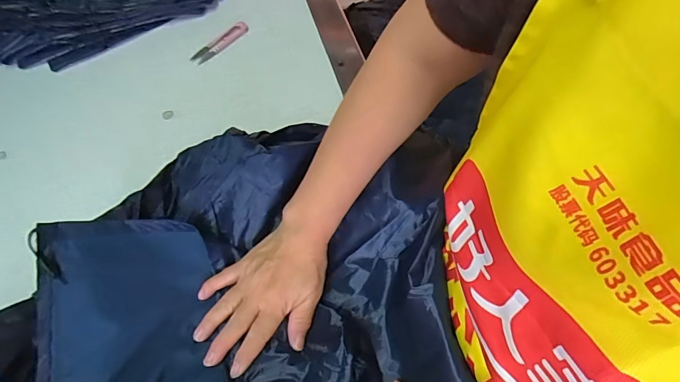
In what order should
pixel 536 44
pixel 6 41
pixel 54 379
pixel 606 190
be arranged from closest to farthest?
pixel 606 190 < pixel 536 44 < pixel 54 379 < pixel 6 41

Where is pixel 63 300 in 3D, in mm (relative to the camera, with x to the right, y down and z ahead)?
(-249, 99, 359)

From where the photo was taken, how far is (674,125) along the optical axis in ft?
0.471

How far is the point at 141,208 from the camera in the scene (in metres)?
0.422

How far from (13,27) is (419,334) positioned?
725mm

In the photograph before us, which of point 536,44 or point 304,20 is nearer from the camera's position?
point 536,44

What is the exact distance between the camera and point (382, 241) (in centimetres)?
40.5

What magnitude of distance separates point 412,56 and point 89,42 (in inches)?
21.35

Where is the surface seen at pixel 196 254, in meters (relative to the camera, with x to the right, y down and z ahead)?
(-0.150, 0.067, 0.417)

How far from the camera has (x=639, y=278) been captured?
0.135 meters

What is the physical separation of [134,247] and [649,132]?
406 millimetres

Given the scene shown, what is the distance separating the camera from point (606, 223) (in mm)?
153

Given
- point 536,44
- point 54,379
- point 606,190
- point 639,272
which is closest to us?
point 639,272

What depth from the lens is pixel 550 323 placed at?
181mm

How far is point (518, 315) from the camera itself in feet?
0.649

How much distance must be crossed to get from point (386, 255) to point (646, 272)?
0.281 meters

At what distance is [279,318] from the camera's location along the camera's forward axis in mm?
384

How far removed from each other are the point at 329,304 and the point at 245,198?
0.457ft

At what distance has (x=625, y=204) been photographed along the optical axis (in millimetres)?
150

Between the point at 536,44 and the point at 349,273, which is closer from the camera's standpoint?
the point at 536,44

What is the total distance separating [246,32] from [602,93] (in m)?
0.563

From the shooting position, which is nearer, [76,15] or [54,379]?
[54,379]

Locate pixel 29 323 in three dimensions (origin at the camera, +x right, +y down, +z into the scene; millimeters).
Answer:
(-307, 132, 394)
